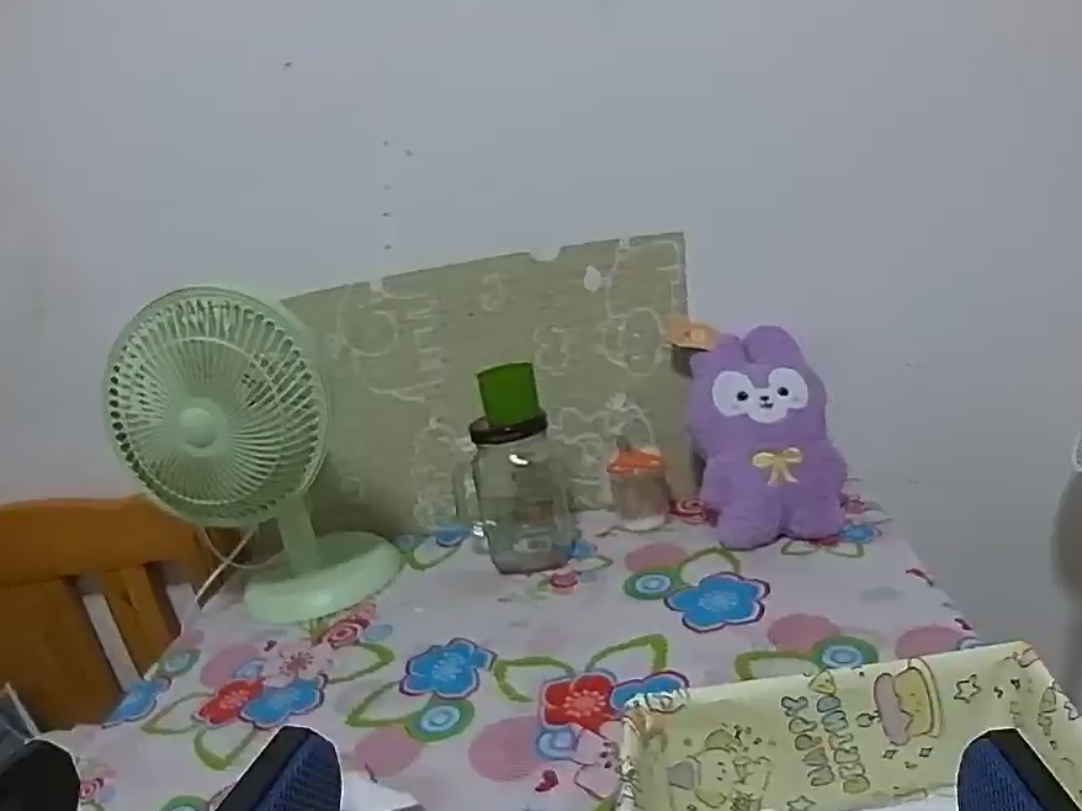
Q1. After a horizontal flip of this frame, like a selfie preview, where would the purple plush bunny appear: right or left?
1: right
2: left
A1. 2

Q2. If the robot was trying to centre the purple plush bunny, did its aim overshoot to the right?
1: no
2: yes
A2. 1

